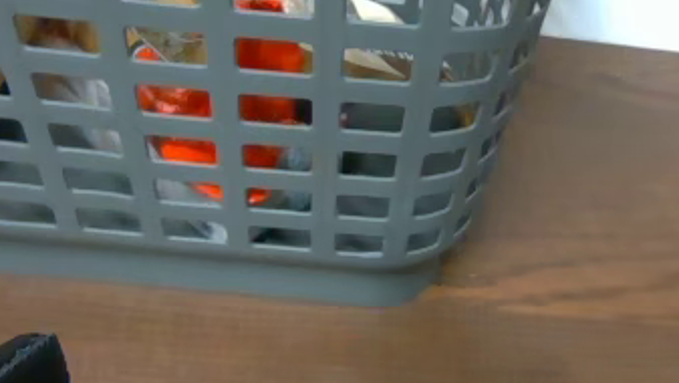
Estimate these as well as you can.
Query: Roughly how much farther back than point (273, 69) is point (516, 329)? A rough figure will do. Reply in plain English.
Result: Point (516, 329) is farther by 7 centimetres.
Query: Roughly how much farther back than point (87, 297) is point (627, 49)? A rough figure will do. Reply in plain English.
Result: Point (627, 49) is farther by 26 centimetres.
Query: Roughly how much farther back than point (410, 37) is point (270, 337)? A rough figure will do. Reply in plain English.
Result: Point (270, 337) is farther by 9 centimetres.
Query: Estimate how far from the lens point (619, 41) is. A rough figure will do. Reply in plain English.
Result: Its depth is about 59 centimetres.
